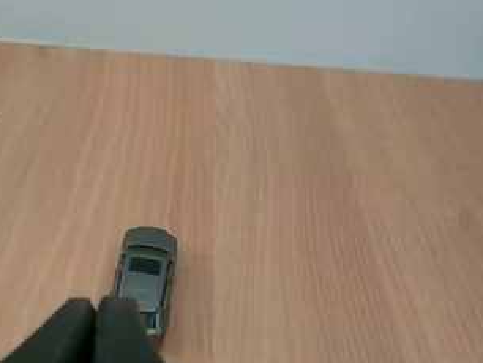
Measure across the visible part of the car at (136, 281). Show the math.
True span: about 2.4 cm
Endpoints: (115, 278), (170, 286)
Span in the image = sqrt((170 - 115)^2 + (286 - 278)^2) = 56 px
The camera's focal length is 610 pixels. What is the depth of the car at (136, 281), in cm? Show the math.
Distance from the camera = focal length * true span / span in the image = 610 * 2.4 / 56 = 26.1 cm
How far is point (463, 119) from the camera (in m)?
0.425
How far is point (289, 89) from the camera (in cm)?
44.1
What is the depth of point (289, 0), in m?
0.444
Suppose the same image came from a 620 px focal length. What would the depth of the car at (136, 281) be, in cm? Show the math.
Distance from the camera = focal length * true span / span in the image = 620 * 2.4 / 56 = 26.6 cm
